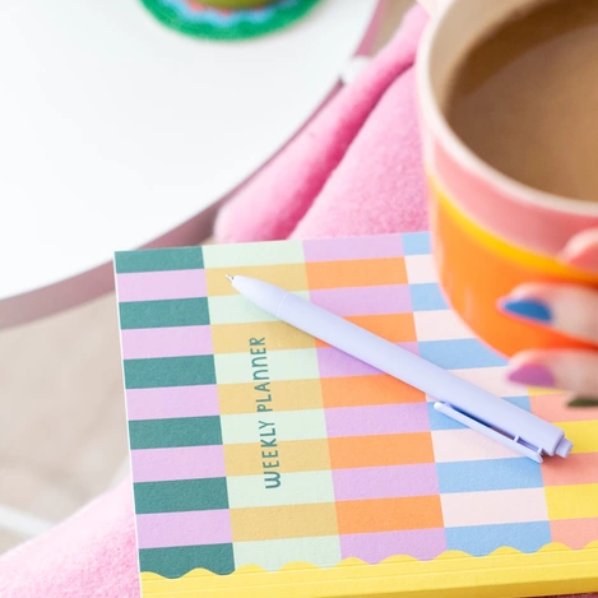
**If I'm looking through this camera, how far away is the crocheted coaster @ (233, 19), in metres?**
Approximately 0.833 metres.

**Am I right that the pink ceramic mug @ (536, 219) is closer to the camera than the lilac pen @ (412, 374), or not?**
Yes.

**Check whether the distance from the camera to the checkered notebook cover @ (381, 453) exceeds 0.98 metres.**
No.

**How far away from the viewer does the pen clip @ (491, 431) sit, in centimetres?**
58.5 centimetres from the camera.

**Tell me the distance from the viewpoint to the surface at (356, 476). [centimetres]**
About 58.1 centimetres from the camera.

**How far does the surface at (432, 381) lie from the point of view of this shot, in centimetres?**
Roughly 59.0 centimetres.

